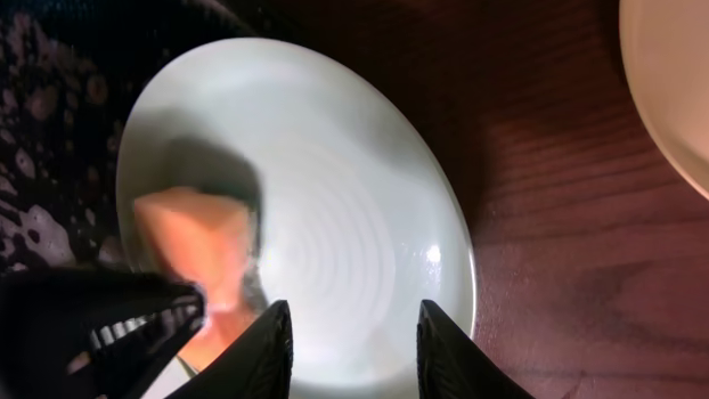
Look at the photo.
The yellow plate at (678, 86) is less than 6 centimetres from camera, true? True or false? false
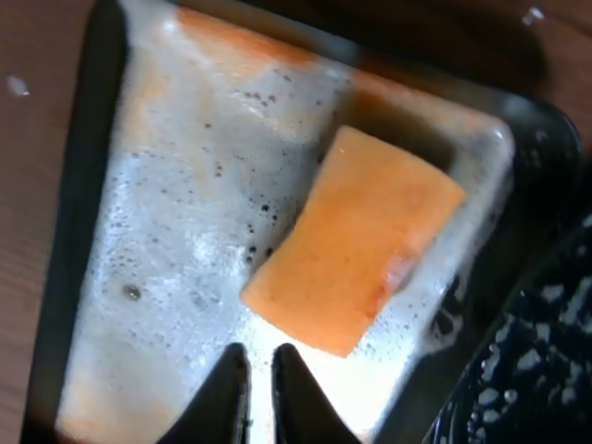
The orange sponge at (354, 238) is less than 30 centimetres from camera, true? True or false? true
